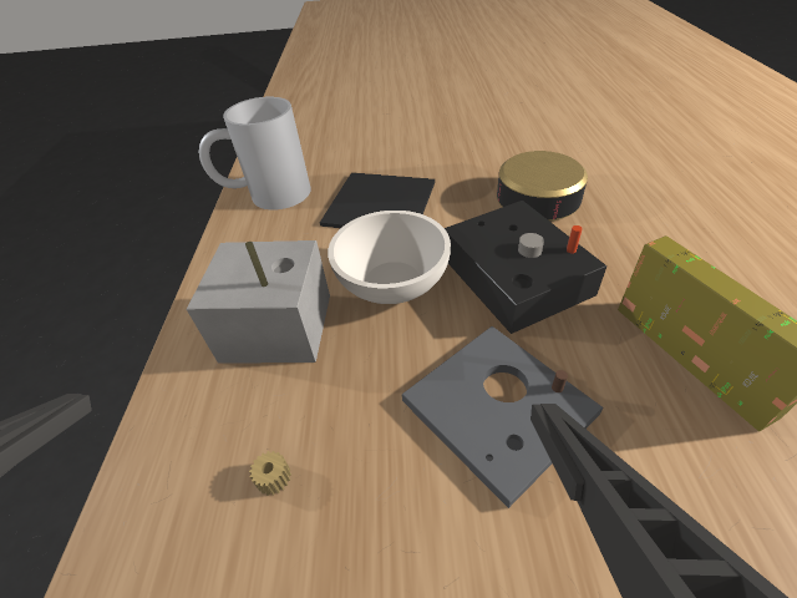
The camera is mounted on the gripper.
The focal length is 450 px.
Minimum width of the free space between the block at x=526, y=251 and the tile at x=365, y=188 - 4 cm
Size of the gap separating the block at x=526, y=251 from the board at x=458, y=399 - 1 cm
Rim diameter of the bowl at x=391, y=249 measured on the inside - 9 cm
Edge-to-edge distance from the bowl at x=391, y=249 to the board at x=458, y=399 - 5 cm
